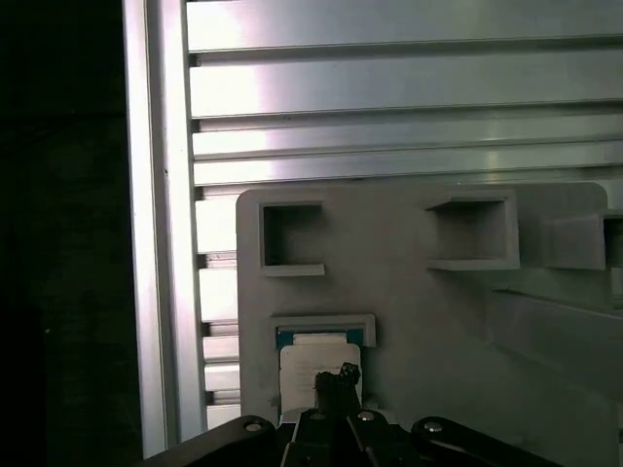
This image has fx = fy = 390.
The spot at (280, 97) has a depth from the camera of 22.8 centimetres.
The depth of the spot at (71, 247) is 105.4 centimetres.
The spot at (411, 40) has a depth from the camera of 23.0 centimetres.
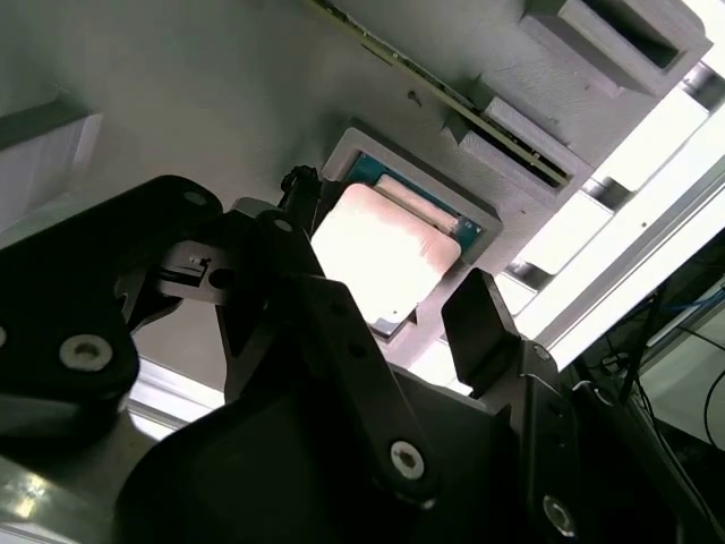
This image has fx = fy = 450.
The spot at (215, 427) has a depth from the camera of 6.6 centimetres.
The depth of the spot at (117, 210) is 9.2 centimetres.
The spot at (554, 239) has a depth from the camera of 16.4 centimetres.
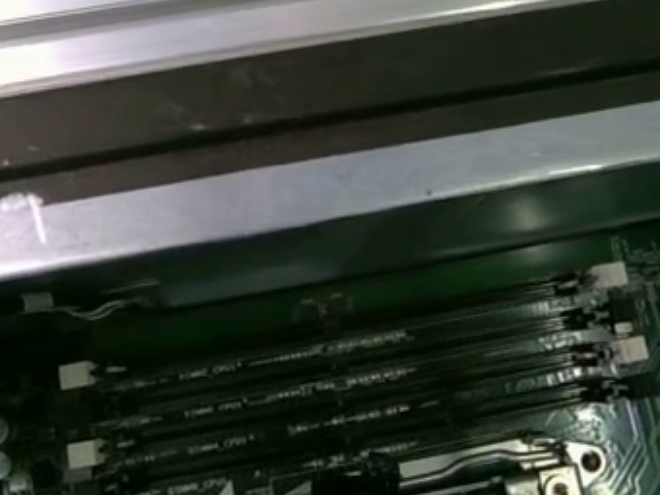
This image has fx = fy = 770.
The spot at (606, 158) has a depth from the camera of 8.2 centimetres.
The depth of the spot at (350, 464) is 22.1 centimetres.
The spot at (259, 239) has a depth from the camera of 8.2 centimetres.
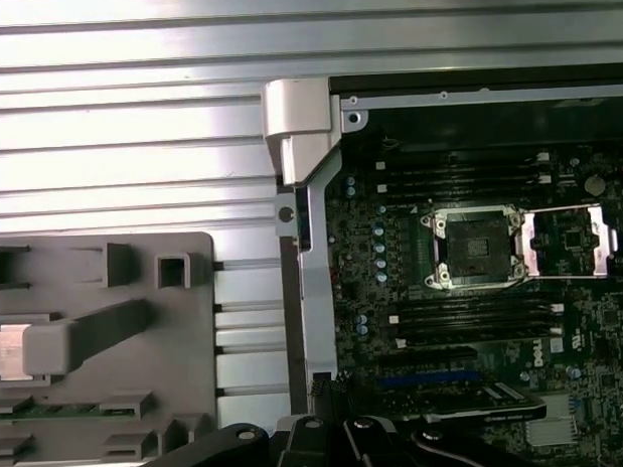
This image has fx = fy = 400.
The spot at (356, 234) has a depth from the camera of 36.5 centimetres.
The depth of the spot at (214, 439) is 10.4 centimetres.
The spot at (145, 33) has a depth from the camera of 38.6 centimetres.
